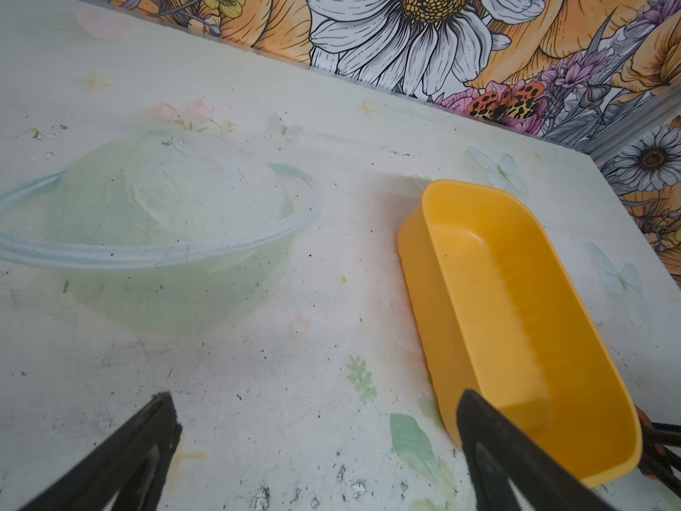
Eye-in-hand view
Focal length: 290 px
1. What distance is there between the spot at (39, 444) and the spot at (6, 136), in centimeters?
Approximately 22.5 cm
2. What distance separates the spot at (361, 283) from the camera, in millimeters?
Approximately 287 mm
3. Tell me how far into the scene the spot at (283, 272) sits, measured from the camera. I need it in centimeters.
Approximately 25.9 cm
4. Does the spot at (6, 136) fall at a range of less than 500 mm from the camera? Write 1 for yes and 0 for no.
1
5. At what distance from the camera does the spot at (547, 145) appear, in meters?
Approximately 0.626 m
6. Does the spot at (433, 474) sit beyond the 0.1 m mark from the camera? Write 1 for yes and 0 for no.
1
